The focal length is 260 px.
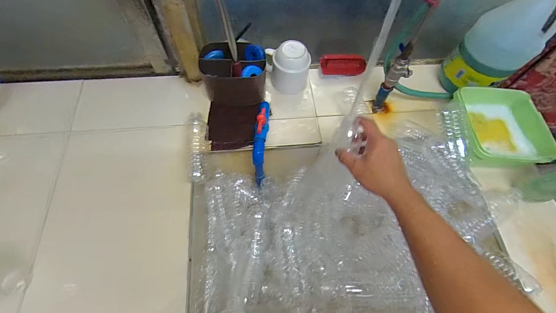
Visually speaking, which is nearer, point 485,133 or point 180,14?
point 180,14

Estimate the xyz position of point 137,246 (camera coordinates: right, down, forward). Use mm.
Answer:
(-414, 265, 767)

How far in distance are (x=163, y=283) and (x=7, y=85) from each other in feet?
2.199

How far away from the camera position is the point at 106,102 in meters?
0.670

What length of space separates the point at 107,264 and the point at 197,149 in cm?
42.4

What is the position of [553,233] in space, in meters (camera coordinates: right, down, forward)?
(0.615, 0.173, 0.580)

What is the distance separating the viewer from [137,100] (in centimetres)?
70.2

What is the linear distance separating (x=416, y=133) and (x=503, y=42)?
0.289 metres

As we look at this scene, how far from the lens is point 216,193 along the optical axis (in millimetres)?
582

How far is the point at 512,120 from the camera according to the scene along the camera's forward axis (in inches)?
27.03

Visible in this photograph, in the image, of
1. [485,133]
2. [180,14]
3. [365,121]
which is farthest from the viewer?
[485,133]

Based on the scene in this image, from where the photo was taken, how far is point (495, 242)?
1.884ft

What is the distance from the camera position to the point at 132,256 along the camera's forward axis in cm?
75.4

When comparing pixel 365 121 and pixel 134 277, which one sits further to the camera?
pixel 134 277

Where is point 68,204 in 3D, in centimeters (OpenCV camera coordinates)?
(-48.8, 11.2, 60.4)

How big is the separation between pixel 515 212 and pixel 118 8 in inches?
38.26

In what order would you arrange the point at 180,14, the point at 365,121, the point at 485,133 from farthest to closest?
the point at 485,133 → the point at 180,14 → the point at 365,121

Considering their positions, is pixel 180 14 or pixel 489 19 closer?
pixel 180 14

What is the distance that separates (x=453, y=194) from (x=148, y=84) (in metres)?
0.811

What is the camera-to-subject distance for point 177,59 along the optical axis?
0.667m

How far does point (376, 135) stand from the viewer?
1.352 feet

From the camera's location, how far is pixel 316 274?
0.533 metres

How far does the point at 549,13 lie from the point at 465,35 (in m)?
0.150
